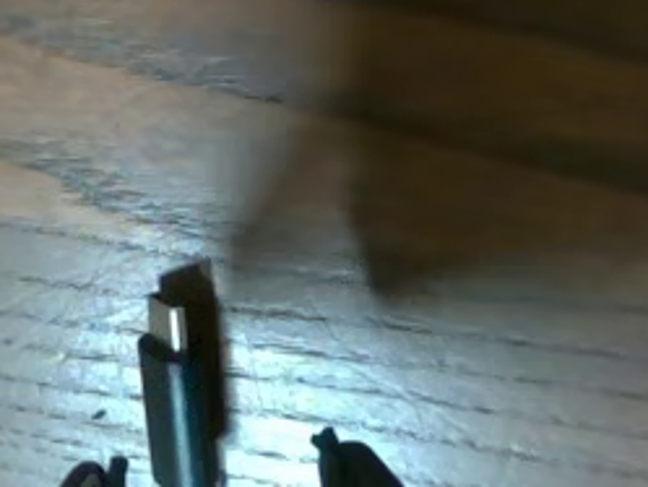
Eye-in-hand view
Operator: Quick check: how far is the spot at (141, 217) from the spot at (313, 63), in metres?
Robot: 0.032
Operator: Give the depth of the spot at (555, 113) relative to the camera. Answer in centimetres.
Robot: 10.7
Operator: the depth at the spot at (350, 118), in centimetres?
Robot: 10.9
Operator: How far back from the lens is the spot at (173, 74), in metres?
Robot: 0.109
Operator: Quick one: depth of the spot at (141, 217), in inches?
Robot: 4.6
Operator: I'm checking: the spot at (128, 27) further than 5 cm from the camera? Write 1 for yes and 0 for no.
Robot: 1
